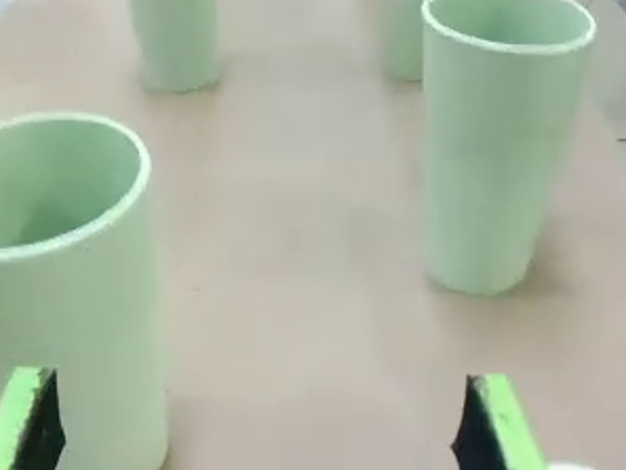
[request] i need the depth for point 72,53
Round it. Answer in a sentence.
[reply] Measured from the camera, point 72,53 is 70 centimetres away.
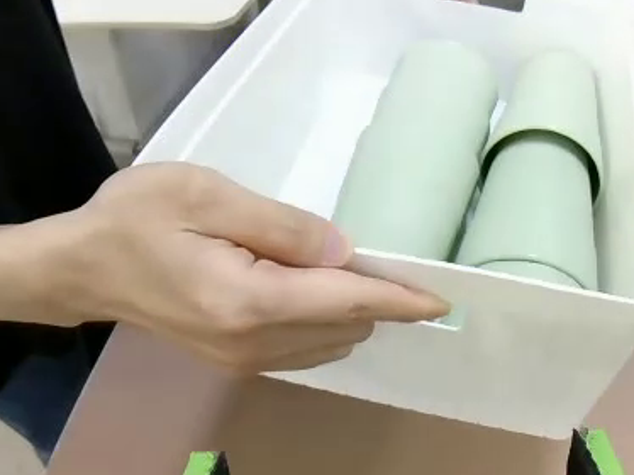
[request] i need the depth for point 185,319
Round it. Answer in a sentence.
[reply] Measured from the camera, point 185,319 is 23 centimetres away.
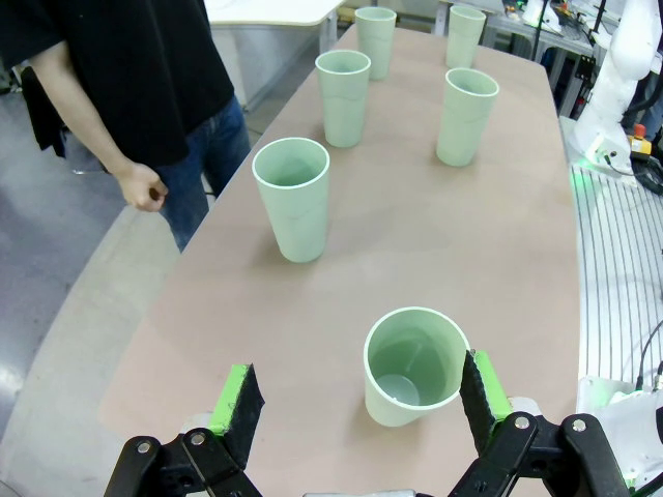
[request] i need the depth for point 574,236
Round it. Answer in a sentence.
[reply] Measured from the camera, point 574,236 is 55 centimetres away.
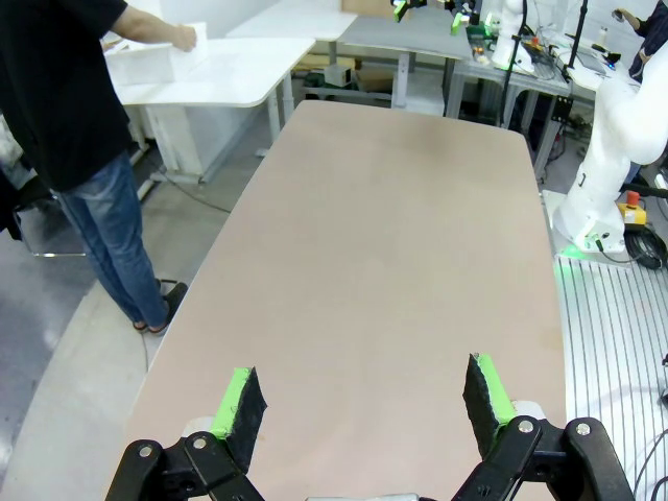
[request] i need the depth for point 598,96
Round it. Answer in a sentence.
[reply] Measured from the camera, point 598,96 is 66 centimetres away.
